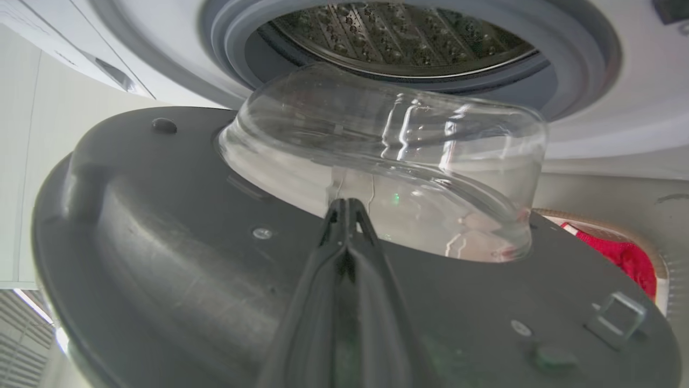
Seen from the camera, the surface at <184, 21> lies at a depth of 7 inches.
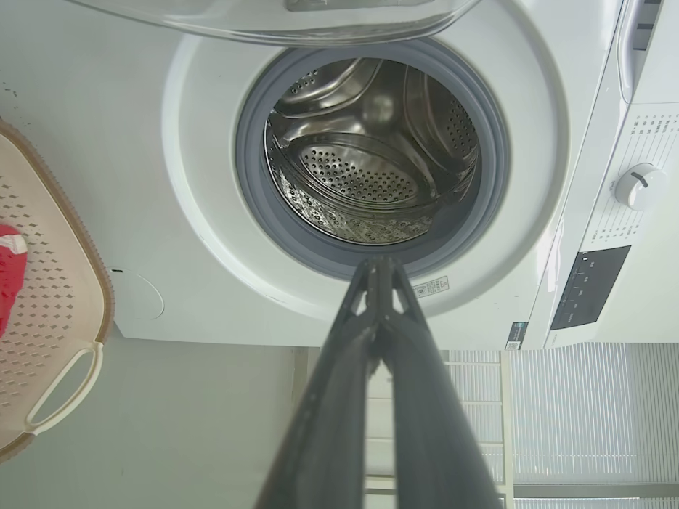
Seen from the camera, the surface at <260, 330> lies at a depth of 25 inches.
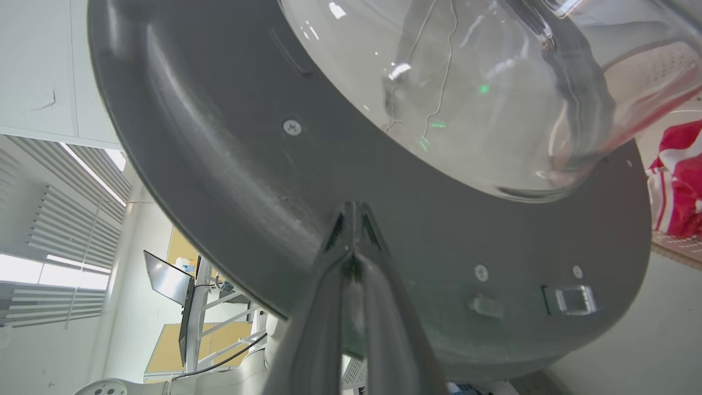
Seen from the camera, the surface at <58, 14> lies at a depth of 27 inches.
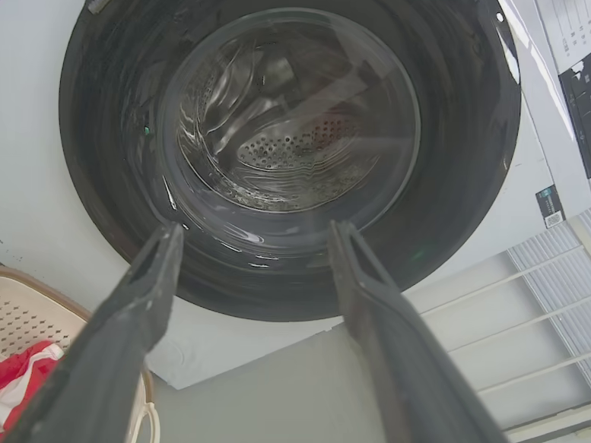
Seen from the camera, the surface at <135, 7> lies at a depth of 13 inches.
